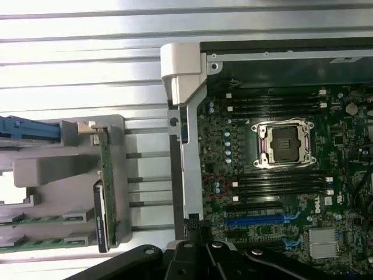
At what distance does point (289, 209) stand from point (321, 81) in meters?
0.205

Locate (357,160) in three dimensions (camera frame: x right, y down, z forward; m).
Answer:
(0.276, 0.028, 0.365)

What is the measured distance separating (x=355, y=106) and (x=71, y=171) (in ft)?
1.454

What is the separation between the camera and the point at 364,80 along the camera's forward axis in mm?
353

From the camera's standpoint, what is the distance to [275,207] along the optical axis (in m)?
0.360

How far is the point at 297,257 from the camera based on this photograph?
361 millimetres

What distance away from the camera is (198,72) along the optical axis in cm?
21.3

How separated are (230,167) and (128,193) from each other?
17.0 centimetres

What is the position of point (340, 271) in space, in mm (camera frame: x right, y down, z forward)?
(247, 206, 363)

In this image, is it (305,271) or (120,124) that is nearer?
(305,271)

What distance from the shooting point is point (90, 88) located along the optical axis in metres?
0.378

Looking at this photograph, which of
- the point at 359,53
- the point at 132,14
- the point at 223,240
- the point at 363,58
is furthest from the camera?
the point at 132,14

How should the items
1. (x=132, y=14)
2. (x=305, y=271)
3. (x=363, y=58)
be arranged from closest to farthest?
(x=305, y=271) < (x=363, y=58) < (x=132, y=14)

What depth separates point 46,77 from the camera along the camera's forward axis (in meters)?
0.377

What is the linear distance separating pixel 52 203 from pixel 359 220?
0.494 meters

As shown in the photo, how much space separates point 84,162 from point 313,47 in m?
0.339

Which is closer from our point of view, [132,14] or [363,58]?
[363,58]

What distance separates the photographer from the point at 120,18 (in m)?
0.382

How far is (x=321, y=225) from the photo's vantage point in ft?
1.192

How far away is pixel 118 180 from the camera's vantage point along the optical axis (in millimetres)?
370

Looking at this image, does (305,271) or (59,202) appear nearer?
(305,271)

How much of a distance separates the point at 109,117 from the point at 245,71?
0.226 meters

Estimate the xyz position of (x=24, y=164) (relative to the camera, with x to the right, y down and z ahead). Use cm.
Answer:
(-16.4, 2.2, 23.0)
